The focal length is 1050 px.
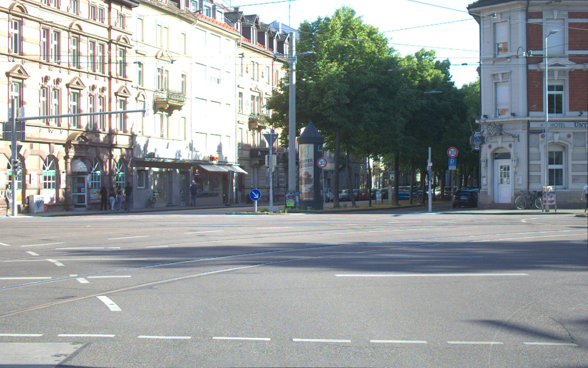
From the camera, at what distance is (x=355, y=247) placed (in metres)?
21.3

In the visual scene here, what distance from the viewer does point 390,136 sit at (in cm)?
7839

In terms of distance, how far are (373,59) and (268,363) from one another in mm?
59511

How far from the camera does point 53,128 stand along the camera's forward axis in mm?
63708

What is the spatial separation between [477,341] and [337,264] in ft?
24.8

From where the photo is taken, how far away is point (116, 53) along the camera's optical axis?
236 ft

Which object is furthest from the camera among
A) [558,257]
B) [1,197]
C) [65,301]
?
[1,197]

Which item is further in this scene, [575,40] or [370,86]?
[370,86]

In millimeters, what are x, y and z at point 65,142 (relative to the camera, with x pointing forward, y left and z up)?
(65036, 14041, 2310)

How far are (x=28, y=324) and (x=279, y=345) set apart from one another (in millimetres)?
2574

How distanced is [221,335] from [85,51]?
199 feet

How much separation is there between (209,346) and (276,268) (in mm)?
7544

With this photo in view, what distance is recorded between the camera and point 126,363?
822 centimetres

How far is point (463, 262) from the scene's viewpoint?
17.9m

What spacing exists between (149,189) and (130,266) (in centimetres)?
6008

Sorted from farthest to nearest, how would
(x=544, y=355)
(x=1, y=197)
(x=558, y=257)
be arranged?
(x=1, y=197)
(x=558, y=257)
(x=544, y=355)

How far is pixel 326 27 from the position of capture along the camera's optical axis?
227 feet

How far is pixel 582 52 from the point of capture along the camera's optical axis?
184 ft

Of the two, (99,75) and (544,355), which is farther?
(99,75)

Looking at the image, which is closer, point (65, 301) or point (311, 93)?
point (65, 301)

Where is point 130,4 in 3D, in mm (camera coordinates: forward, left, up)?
(73424, 11271, 12226)

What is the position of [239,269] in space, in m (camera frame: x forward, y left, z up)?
(16.31, 0.81, -1.37)

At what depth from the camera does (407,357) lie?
887 cm
